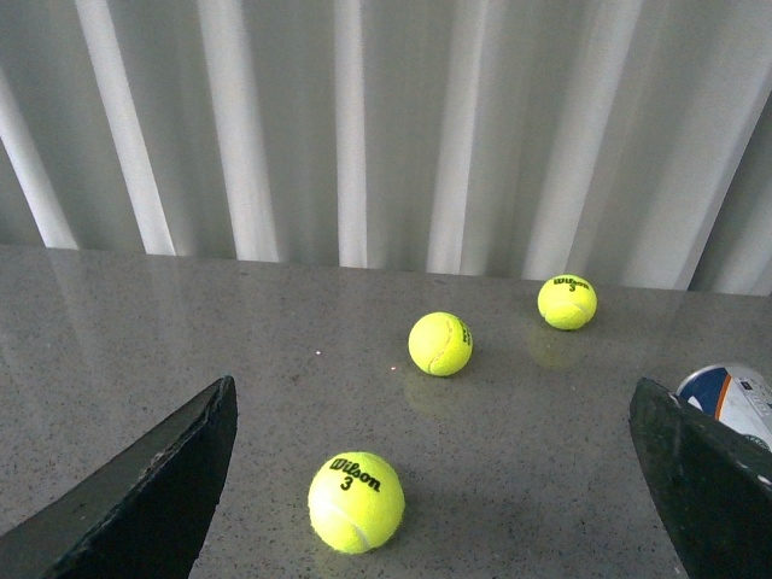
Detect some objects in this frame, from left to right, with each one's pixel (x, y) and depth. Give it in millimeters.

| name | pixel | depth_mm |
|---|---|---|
| yellow tennis ball | [356, 501] | 319 |
| yellow tennis ball | [440, 344] | 479 |
| yellow tennis ball | [567, 302] | 574 |
| white and blue can | [737, 396] | 374 |

